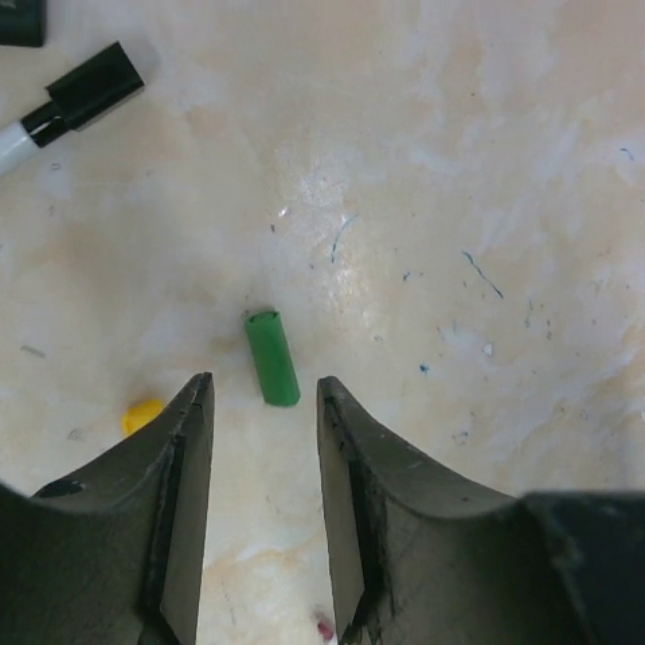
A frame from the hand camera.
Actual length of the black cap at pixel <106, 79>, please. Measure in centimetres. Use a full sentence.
Based on the photo, the length of the black cap at pixel <106, 79> is estimated at 2.3 centimetres.
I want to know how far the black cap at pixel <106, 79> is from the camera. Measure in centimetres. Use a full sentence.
From where the picture was taken, the black cap at pixel <106, 79> is about 13.6 centimetres away.
